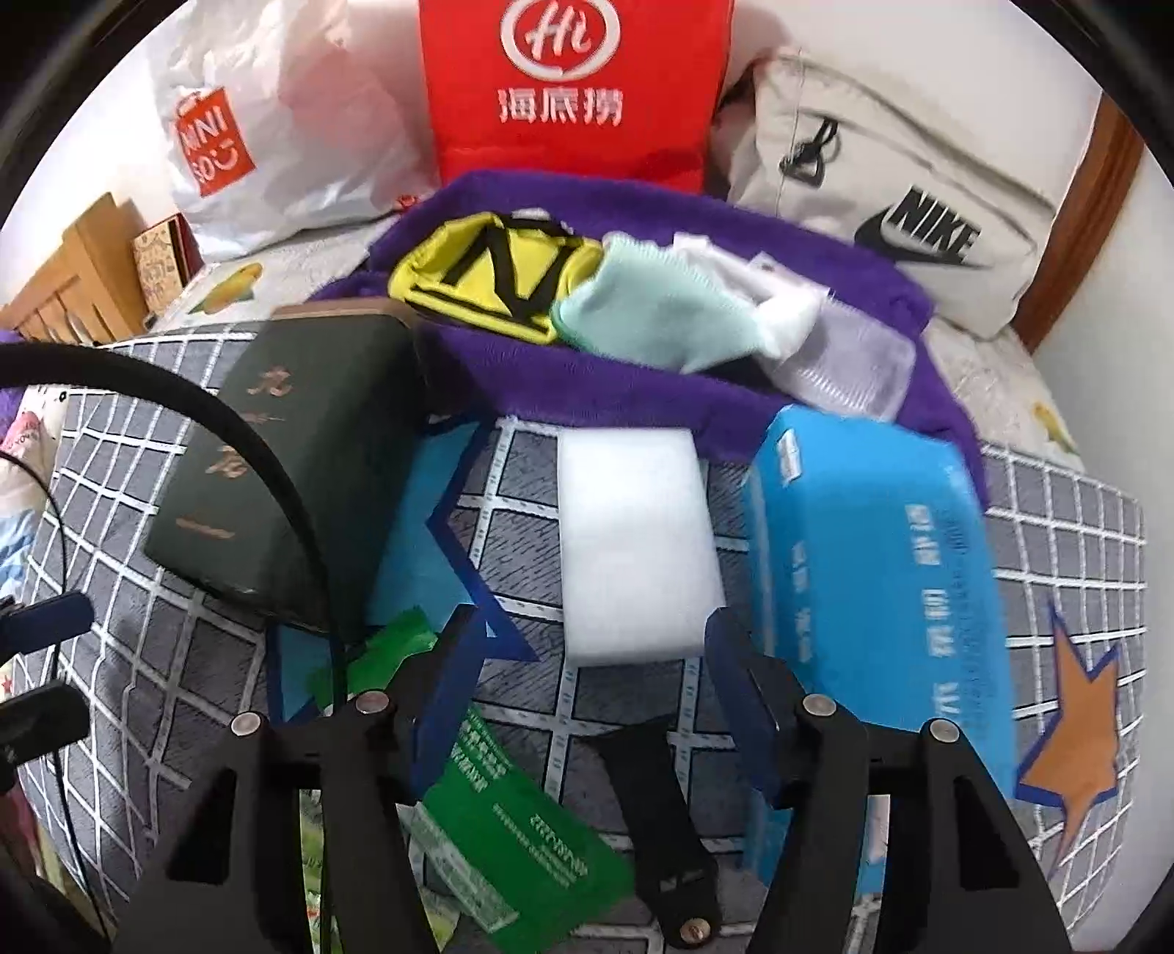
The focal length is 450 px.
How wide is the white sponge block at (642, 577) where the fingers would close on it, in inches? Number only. 1.9
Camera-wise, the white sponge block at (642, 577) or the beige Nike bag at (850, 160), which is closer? white sponge block
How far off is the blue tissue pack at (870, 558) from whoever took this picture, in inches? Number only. 4.4
